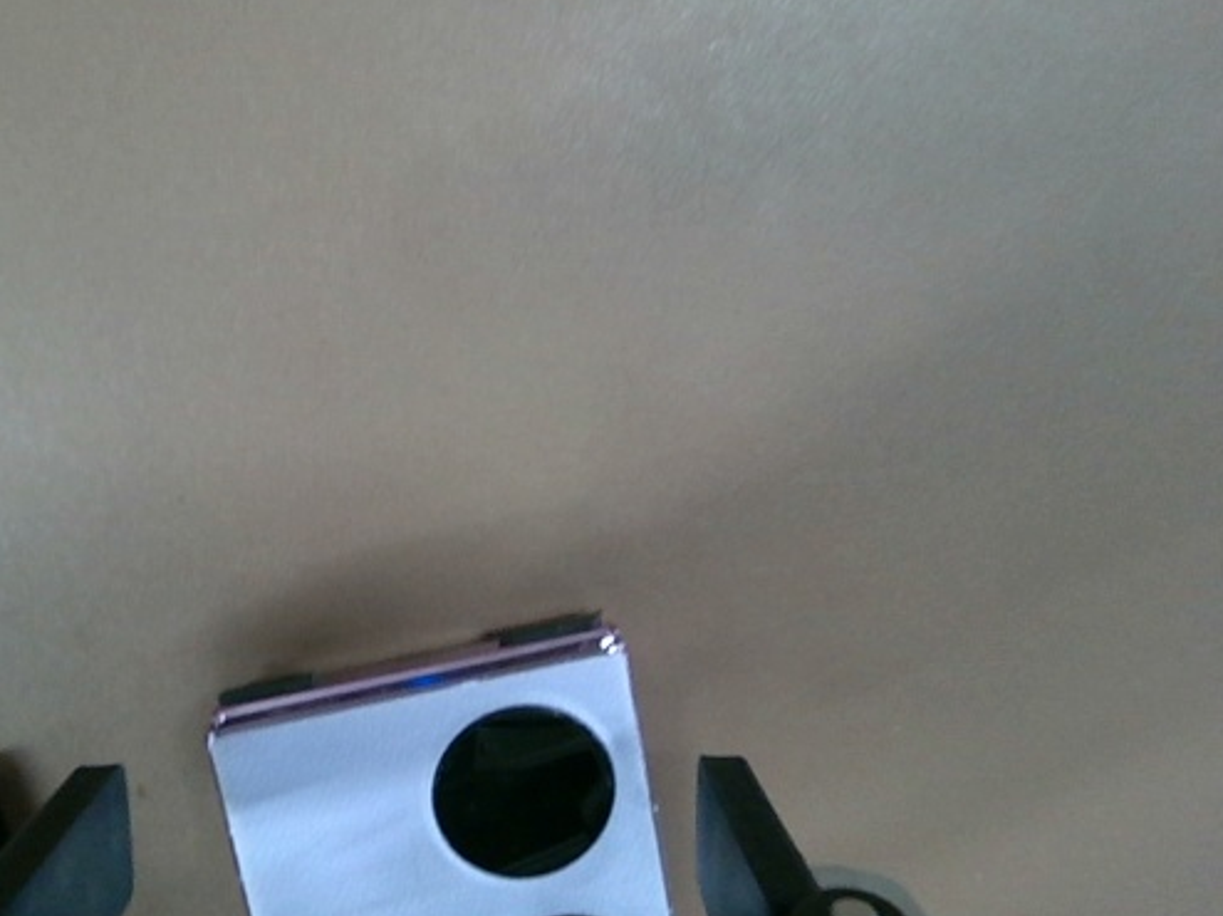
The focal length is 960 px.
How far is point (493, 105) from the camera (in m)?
0.17
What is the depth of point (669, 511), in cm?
17.9
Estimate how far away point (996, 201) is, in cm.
17.7
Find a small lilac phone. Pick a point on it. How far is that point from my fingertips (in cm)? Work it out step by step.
Where the fingertips would meet: pixel (417, 779), depth ≈ 16.4 cm
Small lilac phone: pixel (451, 833), depth ≈ 16.7 cm
Ahead = object depth − fingertip depth = 16.7 − 16.4 = 0.3 cm
Right of the fingertips ≈ 0.6 cm
Down from the fingertips ≈ 1.1 cm
Distance = √(ahead² + right² + down²) = √(0.3² + 0.6² + 1.1²) = 1.3 cm
